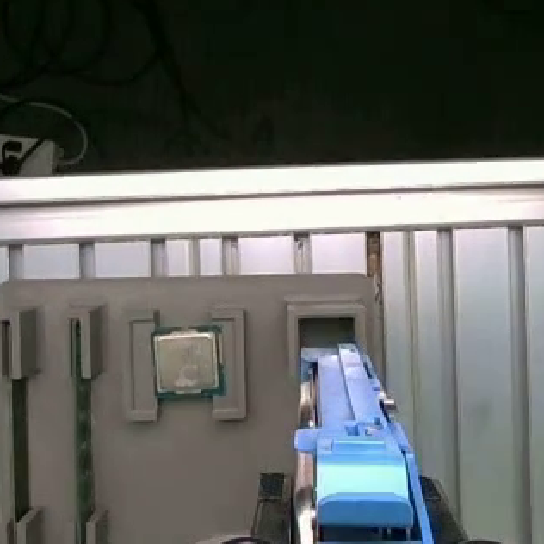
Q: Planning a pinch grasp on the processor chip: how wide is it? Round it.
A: 4cm
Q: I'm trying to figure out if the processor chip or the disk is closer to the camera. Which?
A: The disk
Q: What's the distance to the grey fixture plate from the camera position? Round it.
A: 37cm
